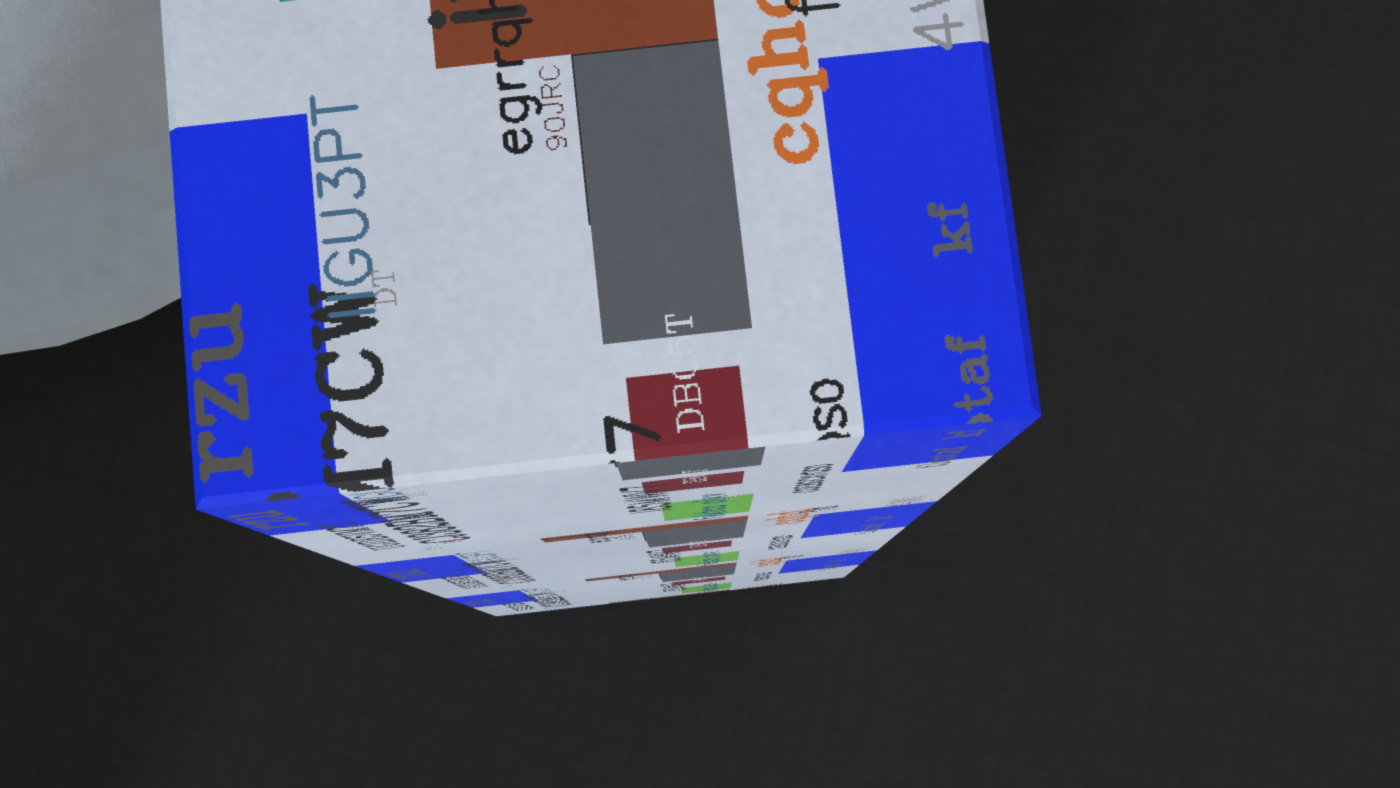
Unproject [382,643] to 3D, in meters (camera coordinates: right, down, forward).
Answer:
(-0.061, 0.048, 0.361)

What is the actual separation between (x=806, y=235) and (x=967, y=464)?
3.9cm

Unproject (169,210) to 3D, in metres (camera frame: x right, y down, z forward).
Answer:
(-0.101, -0.035, 0.361)

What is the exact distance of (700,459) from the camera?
15.3 centimetres

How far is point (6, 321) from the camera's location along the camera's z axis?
0.35m

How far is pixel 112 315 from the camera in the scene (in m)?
0.35

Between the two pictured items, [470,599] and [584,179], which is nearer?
[584,179]

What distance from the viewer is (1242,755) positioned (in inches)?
14.09

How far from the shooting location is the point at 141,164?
0.37 metres

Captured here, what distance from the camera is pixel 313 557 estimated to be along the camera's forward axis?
0.36m

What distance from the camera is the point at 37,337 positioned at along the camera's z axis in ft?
1.14

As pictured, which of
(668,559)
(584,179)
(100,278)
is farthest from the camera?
(100,278)

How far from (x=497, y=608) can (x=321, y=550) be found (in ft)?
0.47

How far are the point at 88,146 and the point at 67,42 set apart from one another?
0.02m

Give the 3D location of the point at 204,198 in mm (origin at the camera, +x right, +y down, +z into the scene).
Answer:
(-40, -16, 151)

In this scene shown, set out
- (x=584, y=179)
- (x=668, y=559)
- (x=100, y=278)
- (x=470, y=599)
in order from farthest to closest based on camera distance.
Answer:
(x=100, y=278), (x=470, y=599), (x=668, y=559), (x=584, y=179)

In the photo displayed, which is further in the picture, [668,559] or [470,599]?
[470,599]

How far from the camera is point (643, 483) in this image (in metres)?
0.17

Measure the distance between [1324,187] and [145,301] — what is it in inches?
8.97

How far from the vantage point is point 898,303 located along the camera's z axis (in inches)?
5.90

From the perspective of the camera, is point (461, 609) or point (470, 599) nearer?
point (470, 599)

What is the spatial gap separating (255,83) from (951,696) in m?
0.24

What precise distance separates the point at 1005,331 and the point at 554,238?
3.6cm
